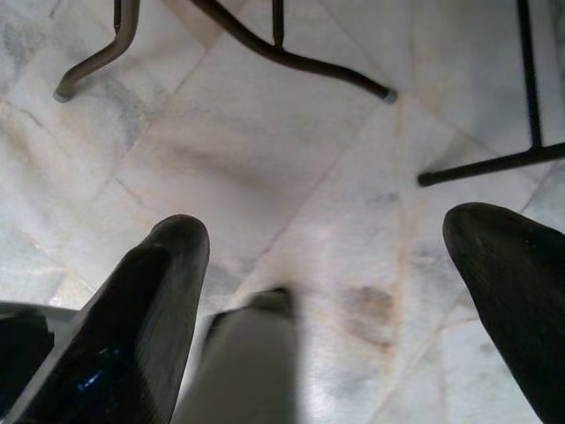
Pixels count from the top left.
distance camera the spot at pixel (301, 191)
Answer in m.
0.631 m or so.

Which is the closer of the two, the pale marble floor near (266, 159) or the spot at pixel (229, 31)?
the spot at pixel (229, 31)

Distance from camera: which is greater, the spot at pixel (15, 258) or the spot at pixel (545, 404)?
The spot at pixel (15, 258) is farther.

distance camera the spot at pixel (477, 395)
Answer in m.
0.597 m or so.

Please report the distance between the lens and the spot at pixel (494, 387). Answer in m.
0.596 m from the camera.

